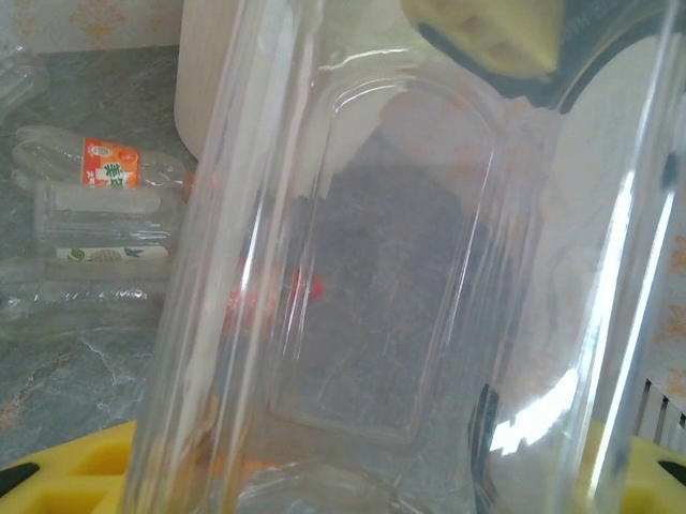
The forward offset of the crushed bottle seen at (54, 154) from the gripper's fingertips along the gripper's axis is 25.4 cm.
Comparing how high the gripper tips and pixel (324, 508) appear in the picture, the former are higher.
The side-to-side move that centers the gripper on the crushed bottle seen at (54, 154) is 22.6 cm to the left.
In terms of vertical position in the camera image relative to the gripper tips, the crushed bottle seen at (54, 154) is further up.
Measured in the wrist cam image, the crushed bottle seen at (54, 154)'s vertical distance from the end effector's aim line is 0.3 cm up.
